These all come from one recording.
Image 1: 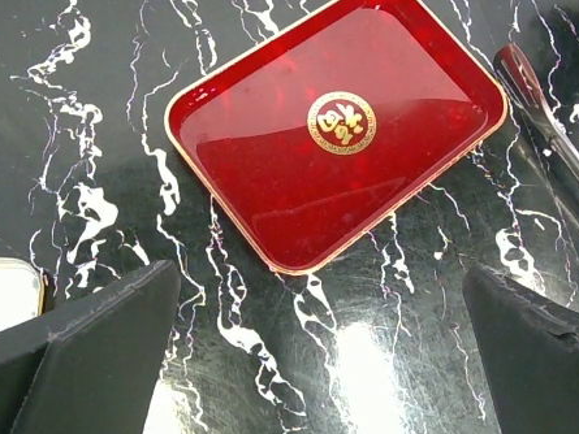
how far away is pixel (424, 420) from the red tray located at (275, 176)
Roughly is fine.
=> 21 centimeters
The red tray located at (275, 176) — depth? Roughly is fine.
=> 39 centimeters
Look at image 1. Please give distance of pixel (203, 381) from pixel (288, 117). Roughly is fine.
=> 21 centimeters
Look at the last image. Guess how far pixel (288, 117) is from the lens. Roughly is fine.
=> 40 centimeters
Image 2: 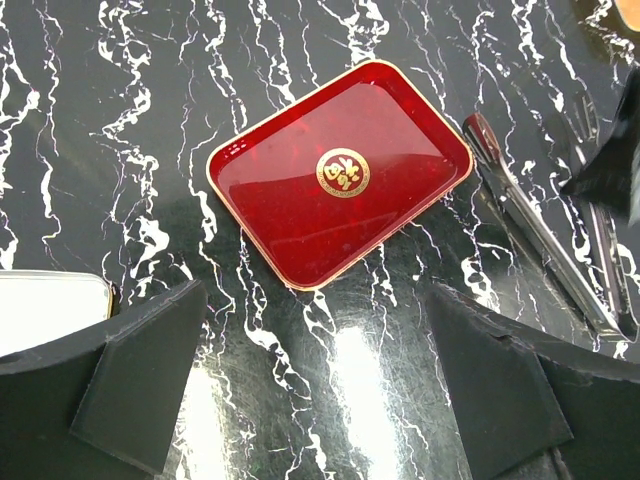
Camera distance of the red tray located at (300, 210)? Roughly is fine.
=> 39 centimeters
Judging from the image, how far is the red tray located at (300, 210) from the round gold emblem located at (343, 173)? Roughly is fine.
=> 6 centimeters
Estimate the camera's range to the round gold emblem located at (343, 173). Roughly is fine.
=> 40 centimeters
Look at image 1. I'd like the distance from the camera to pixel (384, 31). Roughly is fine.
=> 43 centimeters
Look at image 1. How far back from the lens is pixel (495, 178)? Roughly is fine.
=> 40 centimeters
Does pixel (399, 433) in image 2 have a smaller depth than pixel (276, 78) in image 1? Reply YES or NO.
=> YES
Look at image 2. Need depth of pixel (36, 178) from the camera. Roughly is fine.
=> 37 centimeters
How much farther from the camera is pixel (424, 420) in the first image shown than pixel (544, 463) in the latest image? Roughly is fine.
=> 27 centimeters
